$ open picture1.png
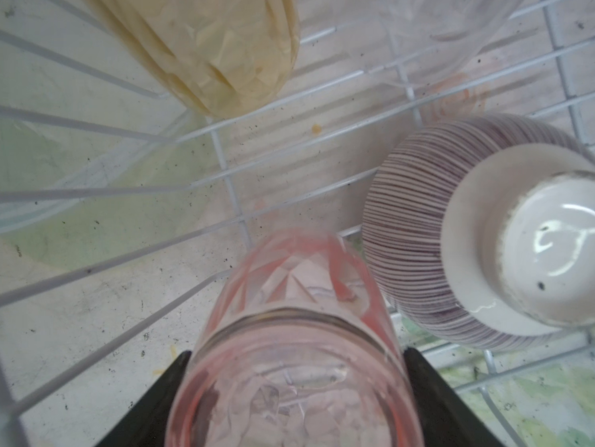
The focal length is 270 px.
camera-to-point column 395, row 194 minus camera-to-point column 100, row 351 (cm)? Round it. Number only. -7
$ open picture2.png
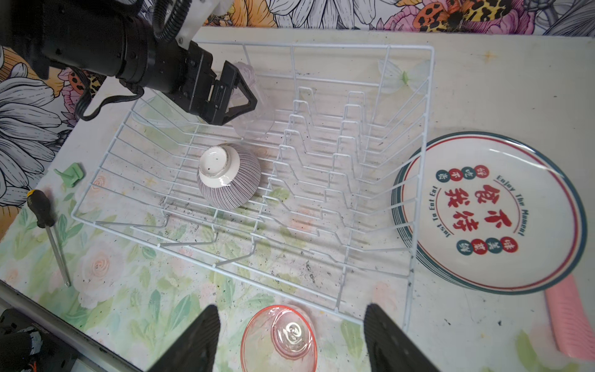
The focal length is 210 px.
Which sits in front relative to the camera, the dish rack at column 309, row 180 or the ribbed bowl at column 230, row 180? ribbed bowl
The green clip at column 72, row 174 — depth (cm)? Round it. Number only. 48
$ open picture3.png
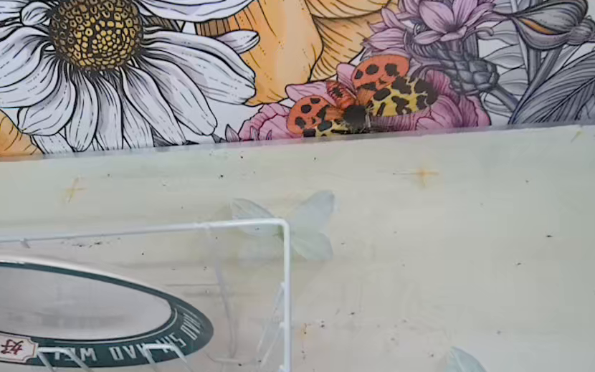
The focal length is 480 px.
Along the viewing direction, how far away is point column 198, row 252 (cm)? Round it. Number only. 46
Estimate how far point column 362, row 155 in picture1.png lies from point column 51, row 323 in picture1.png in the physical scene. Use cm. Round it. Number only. 24
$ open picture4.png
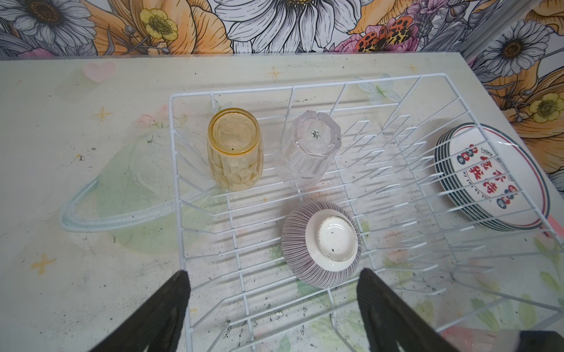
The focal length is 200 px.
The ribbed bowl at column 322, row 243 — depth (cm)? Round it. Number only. 23
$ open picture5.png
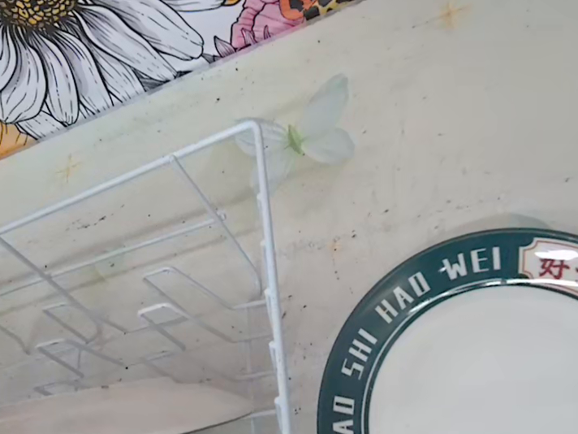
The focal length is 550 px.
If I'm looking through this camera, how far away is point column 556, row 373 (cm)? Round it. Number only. 29
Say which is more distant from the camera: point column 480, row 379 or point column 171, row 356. point column 171, row 356
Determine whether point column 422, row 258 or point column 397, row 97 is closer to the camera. point column 422, row 258
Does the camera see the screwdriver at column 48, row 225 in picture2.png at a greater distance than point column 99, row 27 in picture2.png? Yes.
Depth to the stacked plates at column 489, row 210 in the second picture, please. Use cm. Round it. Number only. 28
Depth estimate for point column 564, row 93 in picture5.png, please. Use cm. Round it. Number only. 38
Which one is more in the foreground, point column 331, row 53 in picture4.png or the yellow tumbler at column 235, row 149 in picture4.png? yellow tumbler at column 235, row 149 in picture4.png
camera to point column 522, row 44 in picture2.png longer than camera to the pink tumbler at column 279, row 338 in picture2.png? Yes.
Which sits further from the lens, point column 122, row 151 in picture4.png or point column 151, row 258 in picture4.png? point column 122, row 151 in picture4.png
